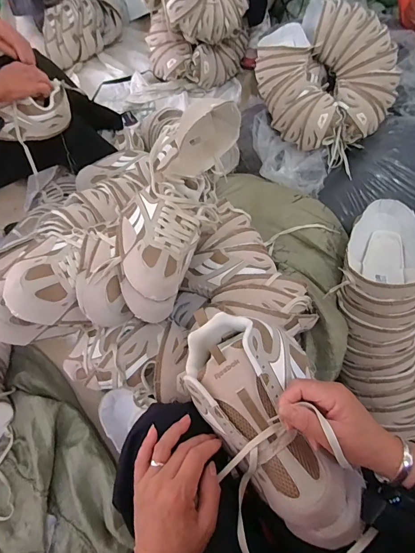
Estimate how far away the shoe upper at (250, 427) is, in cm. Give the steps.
Opposite edges: (217, 312), (327, 549)
Actual size ≈ 30.3 cm
Apparent size = √((327 − 217)² + (549 − 312)²) = 261 px
Focal length ≈ 350 px
Distance = focal length × actual size / apparent size = 350 × 30.3 / 261 = 40.6 cm
